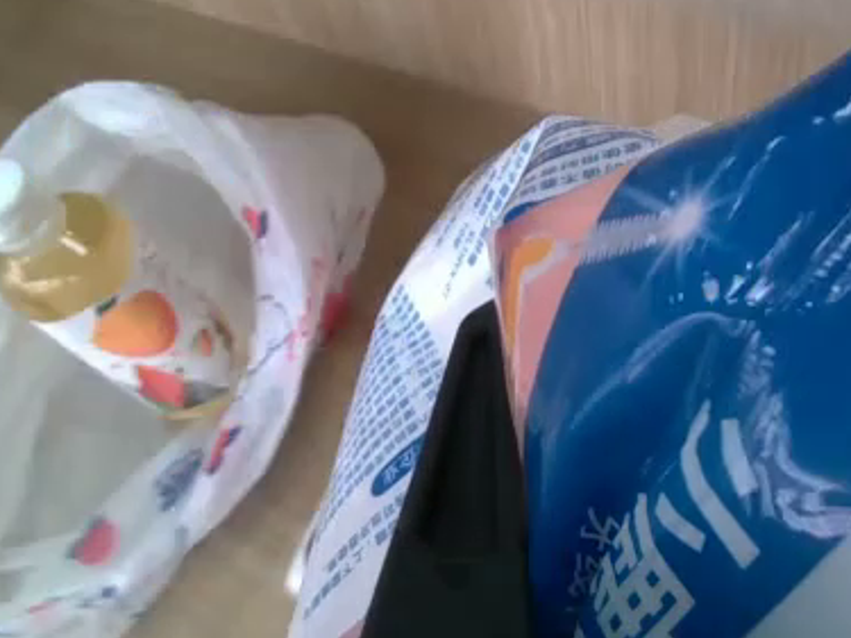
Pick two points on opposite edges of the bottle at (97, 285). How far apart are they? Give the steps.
Actual size: about 6.3 cm
Edge pixels: (57, 339), (135, 236)
Apparent size = sqrt((135 - 57)^2 + (339 - 236)^2) = 129 px
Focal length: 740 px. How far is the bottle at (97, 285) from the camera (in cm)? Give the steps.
Depth = focal length * actual size / apparent size = 740 * 6.3 / 129 = 36.1 cm
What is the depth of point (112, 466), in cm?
44.7
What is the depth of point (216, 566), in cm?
40.8
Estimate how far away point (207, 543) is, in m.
0.416
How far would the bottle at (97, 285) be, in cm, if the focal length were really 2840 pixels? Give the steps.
Depth = focal length * actual size / apparent size = 2840 * 6.3 / 129 = 138.7 cm
